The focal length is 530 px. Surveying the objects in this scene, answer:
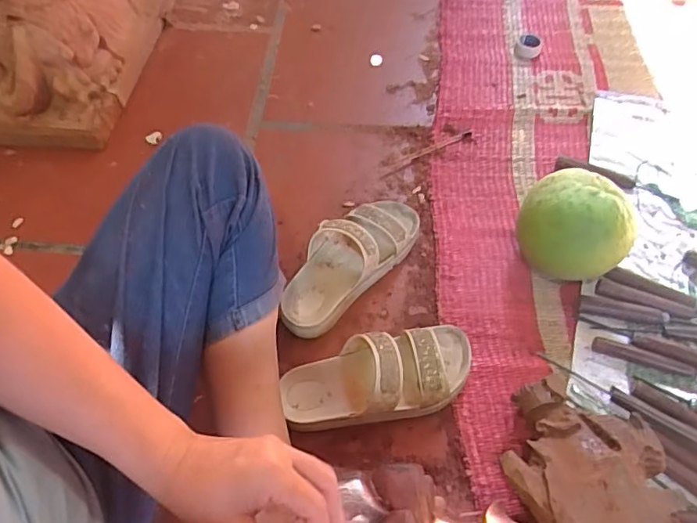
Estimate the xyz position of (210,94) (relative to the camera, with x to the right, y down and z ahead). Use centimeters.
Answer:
(-24.0, -29.0, 91.6)

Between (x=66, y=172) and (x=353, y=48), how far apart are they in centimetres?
52.9

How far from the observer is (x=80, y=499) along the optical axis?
348 millimetres

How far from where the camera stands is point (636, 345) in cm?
62.9

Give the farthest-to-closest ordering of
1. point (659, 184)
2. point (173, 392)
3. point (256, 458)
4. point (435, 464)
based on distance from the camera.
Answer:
point (659, 184) > point (435, 464) > point (173, 392) > point (256, 458)

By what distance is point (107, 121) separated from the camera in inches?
33.27

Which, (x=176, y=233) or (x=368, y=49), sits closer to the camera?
(x=176, y=233)

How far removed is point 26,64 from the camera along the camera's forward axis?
781mm

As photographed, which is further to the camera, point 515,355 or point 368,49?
point 368,49

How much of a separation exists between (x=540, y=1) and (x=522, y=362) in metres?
0.725

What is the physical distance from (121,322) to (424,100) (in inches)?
24.54

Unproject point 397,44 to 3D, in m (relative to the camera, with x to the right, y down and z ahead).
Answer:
(0.087, -0.391, 0.953)

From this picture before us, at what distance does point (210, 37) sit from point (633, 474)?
948mm

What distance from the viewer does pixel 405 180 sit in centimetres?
78.7

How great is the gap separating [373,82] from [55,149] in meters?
0.526

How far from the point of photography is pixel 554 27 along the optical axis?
0.950 m

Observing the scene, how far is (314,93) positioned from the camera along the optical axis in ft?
2.956

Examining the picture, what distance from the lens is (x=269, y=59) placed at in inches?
37.53

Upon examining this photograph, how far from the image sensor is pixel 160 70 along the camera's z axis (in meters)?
0.936

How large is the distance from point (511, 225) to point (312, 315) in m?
0.308

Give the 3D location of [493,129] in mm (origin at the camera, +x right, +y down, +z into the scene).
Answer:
(227, -207, 829)

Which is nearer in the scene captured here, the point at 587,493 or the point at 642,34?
the point at 587,493

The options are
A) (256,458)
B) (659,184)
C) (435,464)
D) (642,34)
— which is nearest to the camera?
(256,458)
